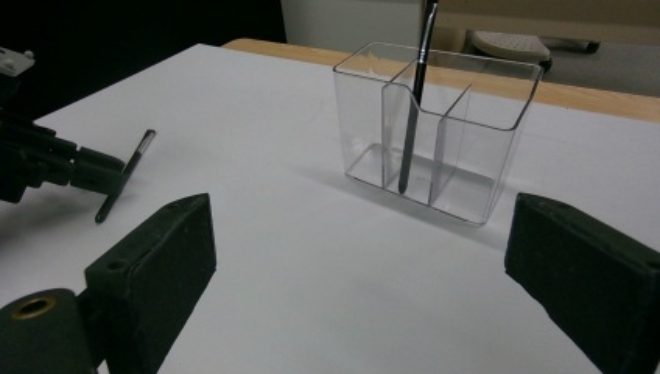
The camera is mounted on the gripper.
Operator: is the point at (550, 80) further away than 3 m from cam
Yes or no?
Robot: no
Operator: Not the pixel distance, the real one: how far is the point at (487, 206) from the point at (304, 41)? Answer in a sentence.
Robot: It comes to 1.71 m.
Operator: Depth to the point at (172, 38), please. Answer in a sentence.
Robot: Its depth is about 1.30 m.
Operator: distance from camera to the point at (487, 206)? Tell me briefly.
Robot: Around 0.24 m.
